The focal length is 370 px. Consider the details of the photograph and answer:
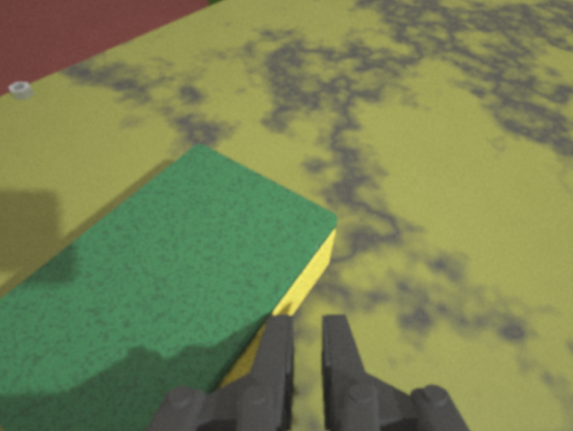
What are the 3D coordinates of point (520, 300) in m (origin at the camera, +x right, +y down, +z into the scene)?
(0.100, 0.036, 0.148)

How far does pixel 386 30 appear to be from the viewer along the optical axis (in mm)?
288

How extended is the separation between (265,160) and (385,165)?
2.54 inches

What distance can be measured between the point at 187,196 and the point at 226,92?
0.117 m

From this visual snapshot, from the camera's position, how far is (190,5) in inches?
78.78

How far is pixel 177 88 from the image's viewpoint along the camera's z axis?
23.4cm

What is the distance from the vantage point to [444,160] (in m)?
0.200

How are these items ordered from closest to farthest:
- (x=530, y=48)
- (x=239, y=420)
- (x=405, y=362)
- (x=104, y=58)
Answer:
(x=239, y=420), (x=405, y=362), (x=104, y=58), (x=530, y=48)

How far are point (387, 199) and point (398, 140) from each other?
0.047m

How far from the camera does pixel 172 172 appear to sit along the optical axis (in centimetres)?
14.5

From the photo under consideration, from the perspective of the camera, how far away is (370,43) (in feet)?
0.901

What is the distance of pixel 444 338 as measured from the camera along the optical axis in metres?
0.138

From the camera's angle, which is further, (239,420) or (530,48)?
(530,48)

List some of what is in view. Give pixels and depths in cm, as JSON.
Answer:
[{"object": "sponge", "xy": [140, 314], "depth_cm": 11.0}, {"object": "nut", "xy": [20, 90], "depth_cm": 22.1}]

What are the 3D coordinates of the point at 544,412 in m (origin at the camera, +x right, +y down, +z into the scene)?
(0.092, 0.070, 0.122)

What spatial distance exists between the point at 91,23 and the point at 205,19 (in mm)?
1937

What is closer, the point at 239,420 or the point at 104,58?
the point at 239,420

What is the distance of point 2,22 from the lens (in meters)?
1.831
